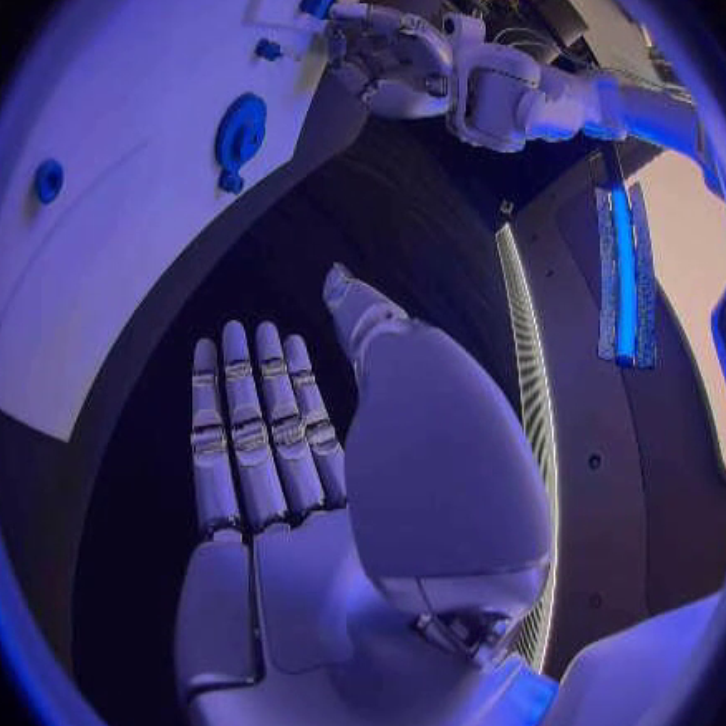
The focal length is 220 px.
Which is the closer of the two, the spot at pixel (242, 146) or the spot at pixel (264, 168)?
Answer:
The spot at pixel (242, 146).
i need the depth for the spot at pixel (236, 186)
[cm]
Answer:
~17.3 centimeters.
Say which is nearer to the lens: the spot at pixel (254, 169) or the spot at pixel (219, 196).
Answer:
The spot at pixel (219, 196).
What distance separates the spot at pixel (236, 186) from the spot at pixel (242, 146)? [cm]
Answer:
~3.5 centimeters.
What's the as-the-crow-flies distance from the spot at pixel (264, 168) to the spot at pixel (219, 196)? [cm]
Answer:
~8.4 centimeters.
